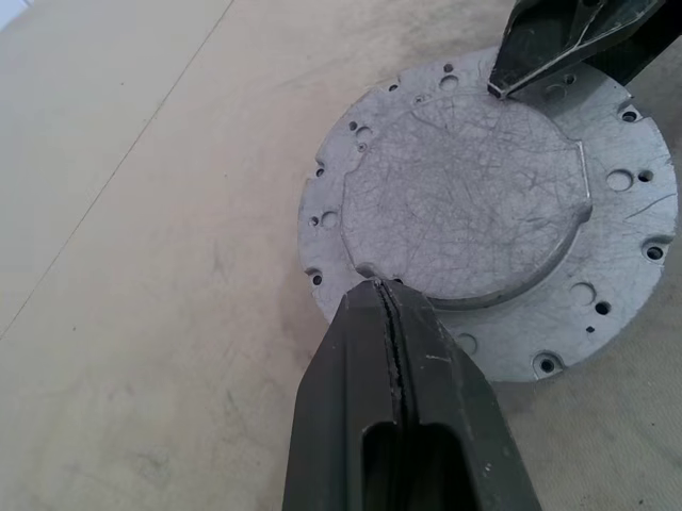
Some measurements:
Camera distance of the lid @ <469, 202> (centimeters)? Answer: Relative to the camera, the lid @ <469, 202> sits at a depth of 11 cm.
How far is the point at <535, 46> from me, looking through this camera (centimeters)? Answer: The point at <535, 46> has a depth from the camera of 12 cm.
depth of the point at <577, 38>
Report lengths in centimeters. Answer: In camera coordinates, the point at <577, 38> has a depth of 12 cm.
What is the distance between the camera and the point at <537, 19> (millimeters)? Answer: In this image, the depth of the point at <537, 19> is roughly 122 mm.
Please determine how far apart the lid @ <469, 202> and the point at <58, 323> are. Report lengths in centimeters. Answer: The real-world distance between the lid @ <469, 202> and the point at <58, 323> is approximately 21 cm.
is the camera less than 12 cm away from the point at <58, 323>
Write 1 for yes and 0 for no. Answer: 0
